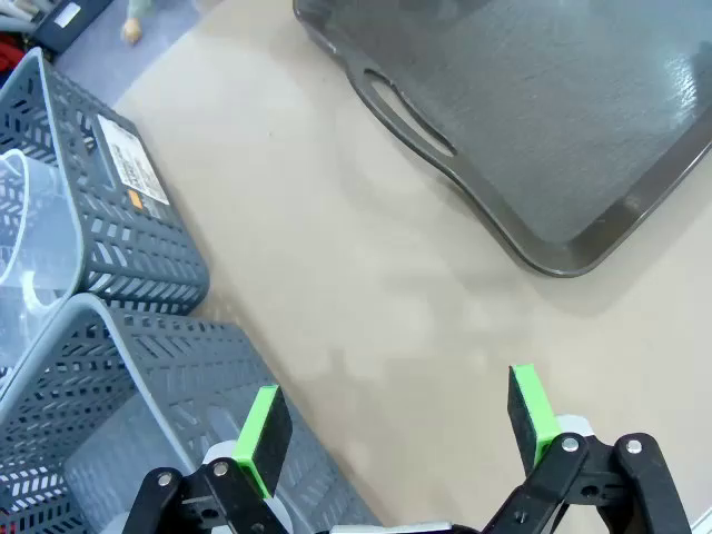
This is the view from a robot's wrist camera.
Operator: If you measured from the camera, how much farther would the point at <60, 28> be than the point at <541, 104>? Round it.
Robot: 136 cm.
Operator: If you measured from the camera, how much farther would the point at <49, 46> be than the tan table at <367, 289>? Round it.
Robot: 139 cm.
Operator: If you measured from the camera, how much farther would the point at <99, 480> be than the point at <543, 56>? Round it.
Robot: 5 cm.
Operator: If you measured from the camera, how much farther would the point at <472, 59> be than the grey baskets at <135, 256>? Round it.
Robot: 5 cm.
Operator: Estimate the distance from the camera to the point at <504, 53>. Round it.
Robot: 24 cm.
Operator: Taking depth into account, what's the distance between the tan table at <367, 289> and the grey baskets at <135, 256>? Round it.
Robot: 14 cm.
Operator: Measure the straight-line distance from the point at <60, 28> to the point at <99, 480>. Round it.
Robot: 262 cm.
